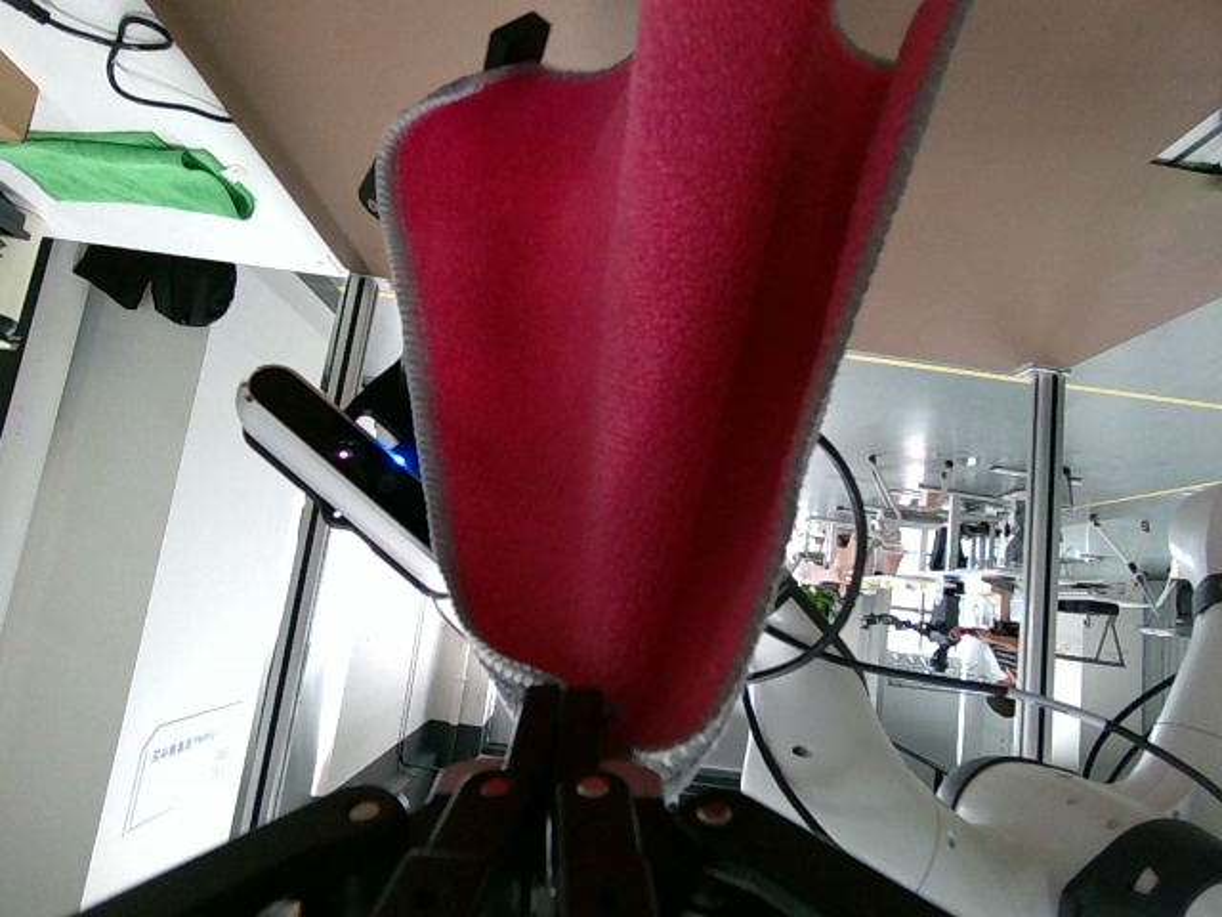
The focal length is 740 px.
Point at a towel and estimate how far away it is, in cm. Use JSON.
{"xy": [634, 247], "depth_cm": 15.7}
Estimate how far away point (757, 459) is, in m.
0.162
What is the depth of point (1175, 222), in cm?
76.7
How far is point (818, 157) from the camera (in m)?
0.152
